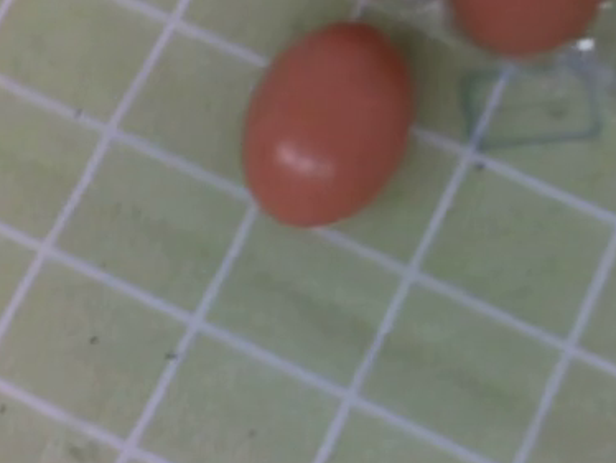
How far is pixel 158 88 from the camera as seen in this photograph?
1.007 ft

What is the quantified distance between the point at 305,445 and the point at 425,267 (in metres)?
0.061

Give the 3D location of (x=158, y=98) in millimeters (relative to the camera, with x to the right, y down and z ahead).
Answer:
(-44, -40, 306)

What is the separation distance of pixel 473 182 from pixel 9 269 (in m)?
0.138

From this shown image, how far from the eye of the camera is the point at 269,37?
307 millimetres

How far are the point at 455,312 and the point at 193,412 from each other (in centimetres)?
8.0

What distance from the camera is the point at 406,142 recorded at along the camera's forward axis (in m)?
0.273

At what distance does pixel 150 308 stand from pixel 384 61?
0.323ft

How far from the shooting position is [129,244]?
298 millimetres

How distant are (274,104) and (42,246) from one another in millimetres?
87

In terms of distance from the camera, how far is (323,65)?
10.36 inches

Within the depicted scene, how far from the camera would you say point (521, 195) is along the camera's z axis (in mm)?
289

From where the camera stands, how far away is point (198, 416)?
28.6 centimetres

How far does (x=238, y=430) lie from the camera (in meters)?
0.284

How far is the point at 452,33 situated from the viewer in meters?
0.302

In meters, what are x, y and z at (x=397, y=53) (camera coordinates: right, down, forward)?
(0.024, -0.048, 0.273)

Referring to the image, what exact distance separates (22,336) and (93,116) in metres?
0.068

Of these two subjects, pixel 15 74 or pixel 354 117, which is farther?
pixel 15 74

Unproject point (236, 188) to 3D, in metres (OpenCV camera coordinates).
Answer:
(-0.021, -0.013, 0.299)
